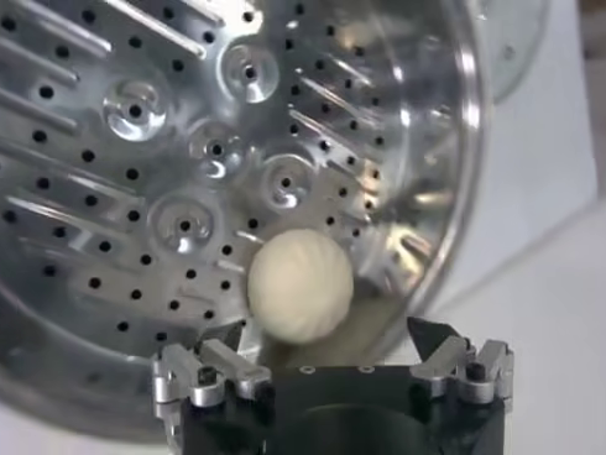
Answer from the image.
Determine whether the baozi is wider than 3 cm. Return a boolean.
true
